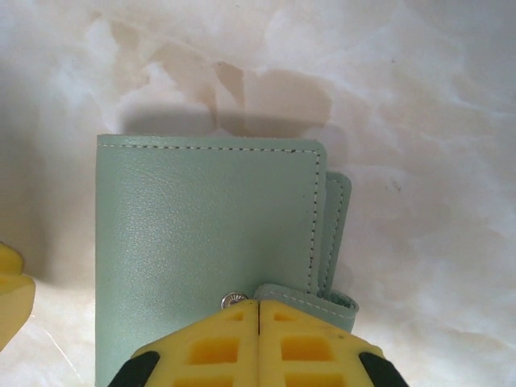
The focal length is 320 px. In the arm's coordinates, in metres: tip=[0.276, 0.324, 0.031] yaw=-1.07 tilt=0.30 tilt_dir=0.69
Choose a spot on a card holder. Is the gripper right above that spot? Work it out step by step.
Card holder: at (206, 218)
Going straight down, the gripper lands at: (263, 283)
Error right in the picture: about -0.015 m
Error up in the picture: about 0.029 m
Picture right, in the arm's axes = (cos(yaw), sin(yaw)) = (cos(-1.07), sin(-1.07)) = (0.480, -0.877)
Picture up, in the arm's axes = (-sin(yaw), cos(yaw)) = (0.877, 0.480)
Move = error right * picture right + error up * picture up = -0.015 * (0.480, -0.877) + 0.029 * (0.877, 0.480) = (0.018, 0.027) m
Goal = tip + move = (0.276, 0.324) + (0.018, 0.027) = (0.294, 0.351) m
Length of the move = sqrt(0.018^2 + 0.027^2) = 0.032 m
Lined up (within 0.02 m)? 0.032 >= 0.02, so no
